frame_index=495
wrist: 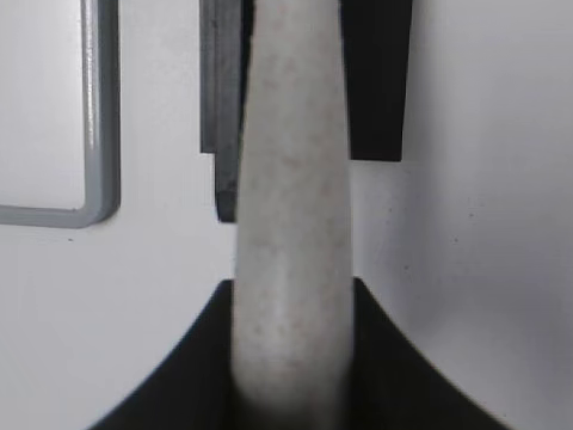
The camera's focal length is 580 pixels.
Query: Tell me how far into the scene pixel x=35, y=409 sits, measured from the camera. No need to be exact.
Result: 27 cm
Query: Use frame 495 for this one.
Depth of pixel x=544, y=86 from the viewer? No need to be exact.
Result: 22 cm
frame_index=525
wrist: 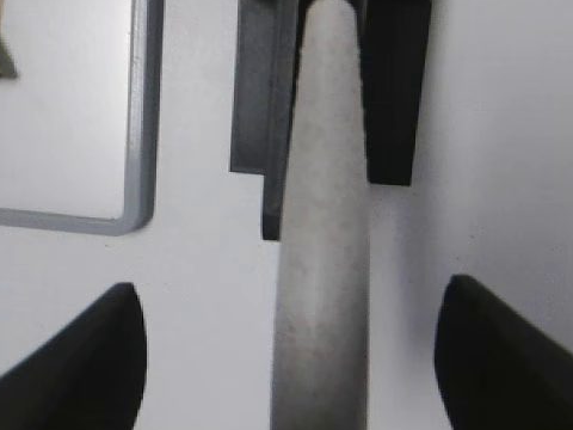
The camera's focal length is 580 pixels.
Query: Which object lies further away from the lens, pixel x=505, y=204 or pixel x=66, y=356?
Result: pixel x=505, y=204
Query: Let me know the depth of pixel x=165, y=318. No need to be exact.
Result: 28 cm
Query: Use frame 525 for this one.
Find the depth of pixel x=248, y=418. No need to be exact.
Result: 28 cm
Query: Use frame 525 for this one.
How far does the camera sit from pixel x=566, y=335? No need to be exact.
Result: 26 cm
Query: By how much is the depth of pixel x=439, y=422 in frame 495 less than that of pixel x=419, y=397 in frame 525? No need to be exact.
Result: 20 cm
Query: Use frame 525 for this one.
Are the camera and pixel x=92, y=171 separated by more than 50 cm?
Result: no
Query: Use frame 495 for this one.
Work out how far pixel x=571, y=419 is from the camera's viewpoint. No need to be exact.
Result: 25 cm
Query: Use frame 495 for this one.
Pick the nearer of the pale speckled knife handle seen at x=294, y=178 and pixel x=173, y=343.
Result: the pale speckled knife handle seen at x=294, y=178
